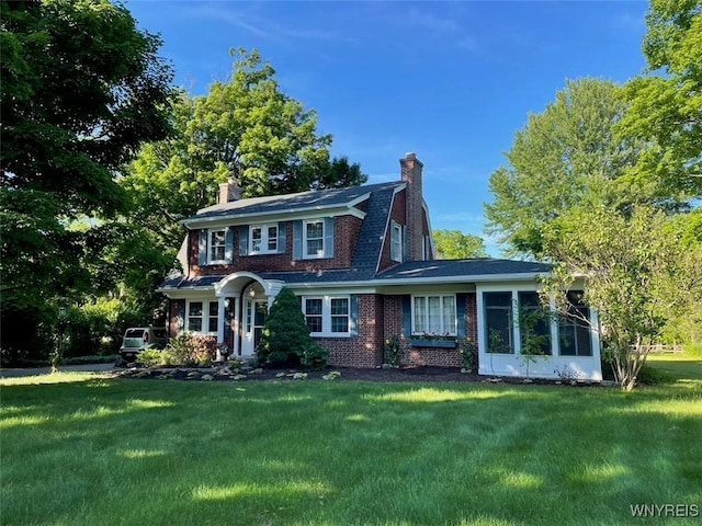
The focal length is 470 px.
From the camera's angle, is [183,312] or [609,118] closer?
[183,312]

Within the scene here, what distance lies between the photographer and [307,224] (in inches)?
686

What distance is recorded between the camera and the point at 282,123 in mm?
28922

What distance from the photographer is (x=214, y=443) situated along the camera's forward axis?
19.6ft

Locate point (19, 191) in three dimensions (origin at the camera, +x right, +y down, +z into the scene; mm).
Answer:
(-5782, -1252, 8148)

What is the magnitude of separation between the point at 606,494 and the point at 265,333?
1195 centimetres

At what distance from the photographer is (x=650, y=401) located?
8422mm

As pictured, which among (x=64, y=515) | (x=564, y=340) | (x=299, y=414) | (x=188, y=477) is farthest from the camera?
(x=564, y=340)

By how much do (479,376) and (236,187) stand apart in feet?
51.5

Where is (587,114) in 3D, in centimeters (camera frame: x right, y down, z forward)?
(1733, -1090, 3428)

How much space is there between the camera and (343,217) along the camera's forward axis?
16.8 meters

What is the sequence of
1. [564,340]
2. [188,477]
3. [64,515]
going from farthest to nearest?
[564,340]
[188,477]
[64,515]

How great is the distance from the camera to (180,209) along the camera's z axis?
86.8ft

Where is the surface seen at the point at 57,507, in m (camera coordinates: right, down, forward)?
(-2.49, 2.08, 3.96)

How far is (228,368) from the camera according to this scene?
48.4 feet

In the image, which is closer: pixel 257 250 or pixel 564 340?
pixel 564 340

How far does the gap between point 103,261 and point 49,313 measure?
5.04m

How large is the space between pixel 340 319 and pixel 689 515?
41.7ft

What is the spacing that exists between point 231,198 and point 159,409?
1603cm

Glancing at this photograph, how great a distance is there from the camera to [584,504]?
155 inches

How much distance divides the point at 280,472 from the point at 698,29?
1572 centimetres

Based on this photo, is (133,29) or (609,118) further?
(609,118)

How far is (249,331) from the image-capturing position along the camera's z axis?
17594 millimetres
